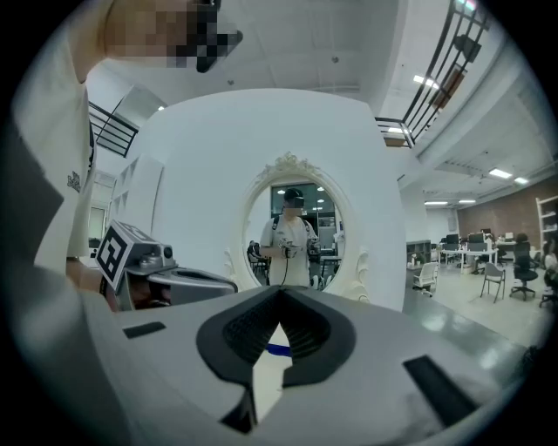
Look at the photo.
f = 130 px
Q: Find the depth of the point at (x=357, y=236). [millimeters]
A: It's about 457 mm away.
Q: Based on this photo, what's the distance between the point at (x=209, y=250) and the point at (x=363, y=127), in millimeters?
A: Just about 1049 mm.
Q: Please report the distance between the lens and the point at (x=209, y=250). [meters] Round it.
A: Somewhere near 0.65 m.
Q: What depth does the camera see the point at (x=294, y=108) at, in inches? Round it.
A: The camera is 26 in from the point at (x=294, y=108).
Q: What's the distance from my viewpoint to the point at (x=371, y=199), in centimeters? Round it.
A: Maybe 48 cm.
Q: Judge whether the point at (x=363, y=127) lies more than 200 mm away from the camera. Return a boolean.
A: True
